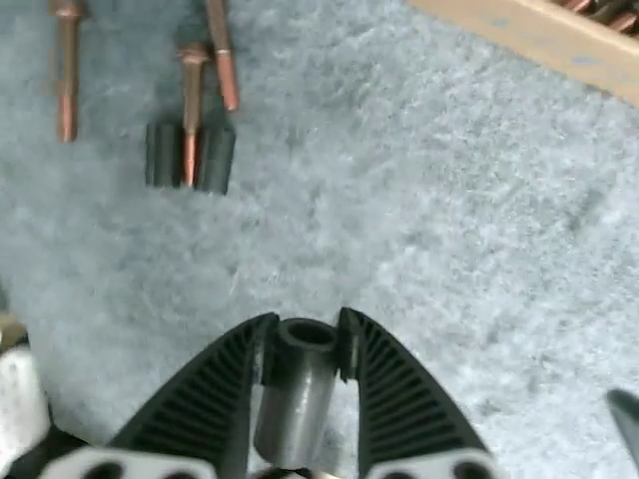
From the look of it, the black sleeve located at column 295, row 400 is 114 mm from the camera.
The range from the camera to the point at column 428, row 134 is 244 mm.
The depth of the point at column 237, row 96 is 239 mm.
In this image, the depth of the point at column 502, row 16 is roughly 200 mm.
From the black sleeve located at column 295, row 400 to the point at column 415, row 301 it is 157 mm.
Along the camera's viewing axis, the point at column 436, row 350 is 265 mm out.
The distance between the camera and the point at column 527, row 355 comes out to 265 mm.
